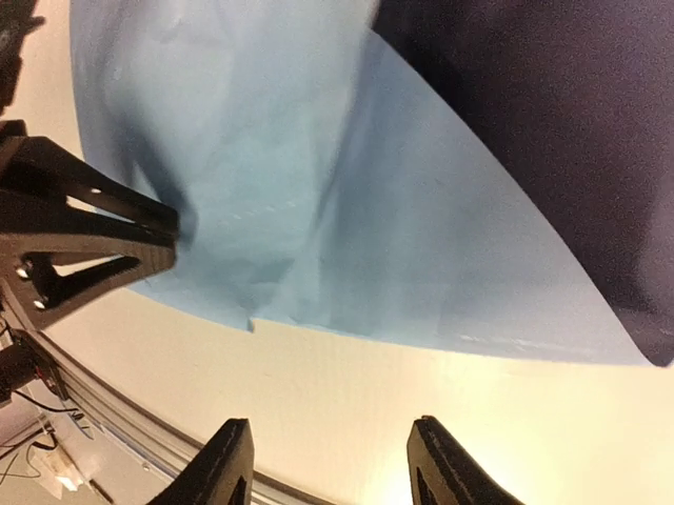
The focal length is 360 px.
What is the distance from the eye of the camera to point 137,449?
311 mm

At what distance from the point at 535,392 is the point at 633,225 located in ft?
0.266

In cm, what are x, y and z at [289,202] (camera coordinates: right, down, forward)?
(-1.6, -2.0, 14.3)

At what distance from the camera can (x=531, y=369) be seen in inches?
5.10

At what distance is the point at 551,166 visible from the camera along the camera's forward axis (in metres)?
0.099

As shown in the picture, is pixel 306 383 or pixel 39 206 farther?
pixel 306 383

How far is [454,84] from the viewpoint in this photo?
10.4 cm

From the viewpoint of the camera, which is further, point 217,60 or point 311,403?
point 311,403

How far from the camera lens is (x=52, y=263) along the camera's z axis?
0.129 meters

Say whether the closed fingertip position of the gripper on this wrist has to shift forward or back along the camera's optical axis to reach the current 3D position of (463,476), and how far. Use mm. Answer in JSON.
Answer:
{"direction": "back", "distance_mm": 31}

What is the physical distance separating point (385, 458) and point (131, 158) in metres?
0.218

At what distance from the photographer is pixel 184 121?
0.151 m

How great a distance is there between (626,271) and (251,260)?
15.4cm

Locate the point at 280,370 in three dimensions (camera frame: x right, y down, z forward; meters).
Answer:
(-0.026, 0.064, 0.190)

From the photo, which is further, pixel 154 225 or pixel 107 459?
pixel 107 459

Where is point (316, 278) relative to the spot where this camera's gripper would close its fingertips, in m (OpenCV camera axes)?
(-0.008, -0.040, 0.061)

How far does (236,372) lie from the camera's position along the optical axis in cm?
20.7

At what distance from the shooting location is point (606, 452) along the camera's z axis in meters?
0.122

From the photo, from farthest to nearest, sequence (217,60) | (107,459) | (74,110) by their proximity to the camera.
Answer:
1. (107,459)
2. (74,110)
3. (217,60)

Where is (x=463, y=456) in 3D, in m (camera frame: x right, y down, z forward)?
(0.031, 0.046, 0.070)

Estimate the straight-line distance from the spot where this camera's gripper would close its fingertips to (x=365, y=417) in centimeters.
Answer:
8.9

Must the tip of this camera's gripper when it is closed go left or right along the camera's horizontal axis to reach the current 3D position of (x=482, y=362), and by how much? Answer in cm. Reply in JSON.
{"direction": "right", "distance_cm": 6.2}

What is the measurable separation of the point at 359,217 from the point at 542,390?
0.355ft

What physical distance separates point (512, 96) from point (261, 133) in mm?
93

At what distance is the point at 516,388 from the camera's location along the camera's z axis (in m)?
0.135

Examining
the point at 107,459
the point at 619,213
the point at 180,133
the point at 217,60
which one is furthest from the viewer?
the point at 107,459

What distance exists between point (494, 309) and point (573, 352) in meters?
0.040
